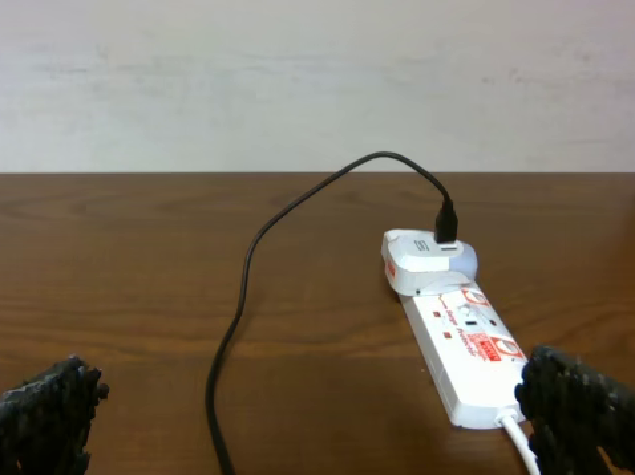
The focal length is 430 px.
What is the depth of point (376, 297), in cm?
37.7
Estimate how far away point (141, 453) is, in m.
0.252
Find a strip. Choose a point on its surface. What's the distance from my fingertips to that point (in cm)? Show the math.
Where the fingertips would meet: pixel (294, 395), depth: about 9.5 cm
Strip: pixel (466, 341), depth: about 29.6 cm
Ahead = object depth - fingertip depth = 29.6 - 9.5 = 20.1 cm
Right of the fingertips: about 11.9 cm
Down from the fingertips: about 3.7 cm
Straight-line distance = sqrt(ahead^2 + right^2 + down^2) = sqrt(20.1^2 + 11.9^2 + 3.7^2) = 23.6 cm
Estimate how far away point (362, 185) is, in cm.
57.7
